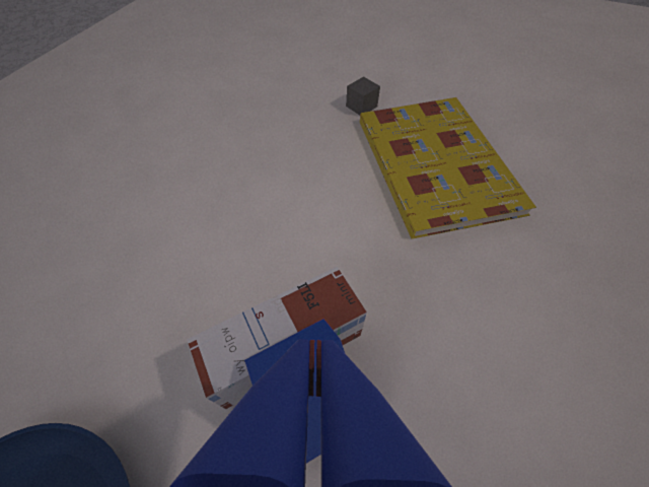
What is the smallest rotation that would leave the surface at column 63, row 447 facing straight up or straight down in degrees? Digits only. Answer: 30
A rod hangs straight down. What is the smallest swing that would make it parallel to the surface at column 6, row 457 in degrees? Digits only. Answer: 54
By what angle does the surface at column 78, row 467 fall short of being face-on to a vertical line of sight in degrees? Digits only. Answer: 0
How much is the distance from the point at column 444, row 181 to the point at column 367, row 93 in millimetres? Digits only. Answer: 140
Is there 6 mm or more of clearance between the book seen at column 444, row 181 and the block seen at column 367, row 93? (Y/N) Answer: Y.
